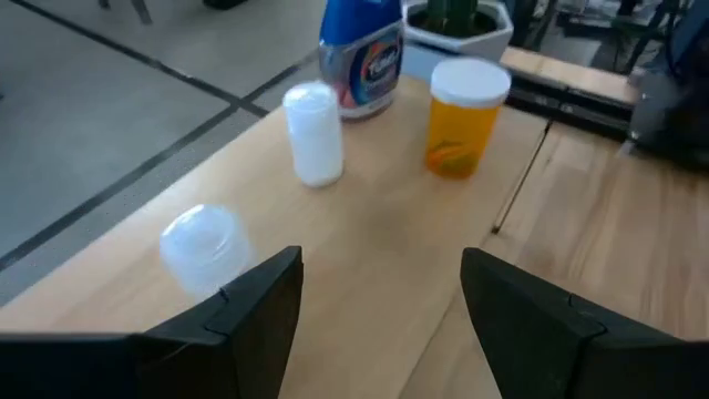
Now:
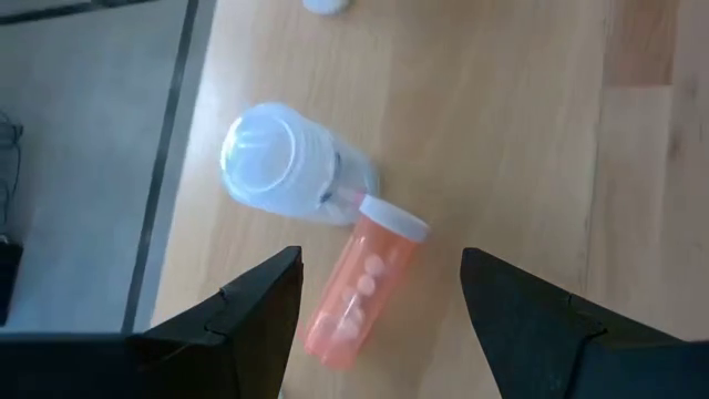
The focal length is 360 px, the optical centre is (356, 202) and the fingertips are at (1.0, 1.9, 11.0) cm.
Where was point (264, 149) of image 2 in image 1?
[204, 234]
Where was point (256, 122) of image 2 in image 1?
[211, 216]
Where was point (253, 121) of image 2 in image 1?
[209, 214]
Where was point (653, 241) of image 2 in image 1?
out of view
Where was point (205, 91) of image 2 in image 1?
[189, 180]
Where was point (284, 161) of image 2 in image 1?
[212, 247]
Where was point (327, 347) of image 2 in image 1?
out of view
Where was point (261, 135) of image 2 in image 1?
[208, 226]
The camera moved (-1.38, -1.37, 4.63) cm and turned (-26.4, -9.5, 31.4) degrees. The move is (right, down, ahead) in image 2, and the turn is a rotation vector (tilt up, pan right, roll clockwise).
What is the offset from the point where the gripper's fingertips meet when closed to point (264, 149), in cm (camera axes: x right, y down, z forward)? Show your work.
Match in image 1: (204, 234)
Lens distortion: small
With the camera's turn undone = (204, 234) rotated by (26.4, 9.5, -31.4) degrees = (259, 132)
Parallax in y = 132 − 149 = -17 px
Pixels from centre = 132 − 202 = -70 px
Depth = (focal length × move down − pixels from centre × move ahead) ÷ parallax = (360 × (-1.37) − (-70) × 4.63) ÷ (-17) = (-493.2 − (-324.1)) ÷ (-17) = -169.1 ÷ (-17) = 9.9 cm
Right of the camera = (x − centre x) × depth ÷ focal length = (264 − 356) × 9.9 ÷ 360 = -2.5 cm
Down from the camera = (y − centre y) × depth ÷ focal length = (149 − 202) × 9.9 ÷ 360 = -1.5 cm
From the fingertips = (right, down, depth) − fingertips = (-2.5, -1.5, 9.9) − (1.0, 1.9, 11.0) = (-3.5, -3.4, -1.1) cm
Between the fingers? no
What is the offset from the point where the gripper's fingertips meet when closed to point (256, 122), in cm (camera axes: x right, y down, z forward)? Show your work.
Match in image 1: (211, 216)
Lens distortion: small
With the camera's turn undone = (211, 216) rotated by (26.4, 9.5, -31.4) degrees = (253, 114)
Parallax in y = 114 − 122 = -8 px, too small to triangulate
Depth by eye ≈ 10.8 cm
Right of the camera = (x − centre x) × depth ÷ focal length = (256 − 356) × 10.8 ÷ 360 = -3.0 cm
Down from the camera = (y − centre y) × depth ÷ focal length = (122 − 202) × 10.8 ÷ 360 = -2.4 cm
From the fingertips = (right, down, depth) − fingertips = (-3.0, -2.4, 10.8) − (1.0, 1.9, 11.0) = (-4.0, -4.3, -0.2) cm
Between the fingers? no
